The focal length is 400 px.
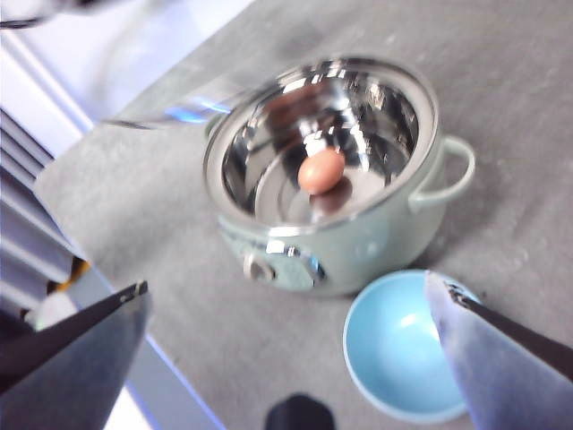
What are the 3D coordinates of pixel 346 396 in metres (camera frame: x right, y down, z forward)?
(0.049, 0.169, 0.376)

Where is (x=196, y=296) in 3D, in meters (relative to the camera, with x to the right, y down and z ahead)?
(-0.120, 0.102, 0.499)

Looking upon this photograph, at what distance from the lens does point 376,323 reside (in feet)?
1.250

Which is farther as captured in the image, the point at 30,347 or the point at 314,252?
the point at 314,252

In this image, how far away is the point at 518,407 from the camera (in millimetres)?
92

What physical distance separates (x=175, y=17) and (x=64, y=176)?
0.734 m

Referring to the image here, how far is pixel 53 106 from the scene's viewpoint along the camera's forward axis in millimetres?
1295

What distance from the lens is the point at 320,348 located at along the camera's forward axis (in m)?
0.412

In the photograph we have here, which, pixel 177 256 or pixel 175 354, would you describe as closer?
pixel 175 354

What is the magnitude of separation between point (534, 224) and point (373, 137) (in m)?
0.192

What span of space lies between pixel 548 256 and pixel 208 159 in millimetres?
359

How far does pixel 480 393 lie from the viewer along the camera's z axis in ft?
0.348

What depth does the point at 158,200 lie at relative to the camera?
24.81 inches

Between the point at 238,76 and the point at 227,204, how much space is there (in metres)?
0.464

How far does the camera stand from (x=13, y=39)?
3.733 feet

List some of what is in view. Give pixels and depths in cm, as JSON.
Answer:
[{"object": "egg", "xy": [320, 169], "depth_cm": 43.7}, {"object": "open steamer", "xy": [358, 243], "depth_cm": 35.1}]

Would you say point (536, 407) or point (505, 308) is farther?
point (505, 308)

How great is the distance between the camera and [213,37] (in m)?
0.912
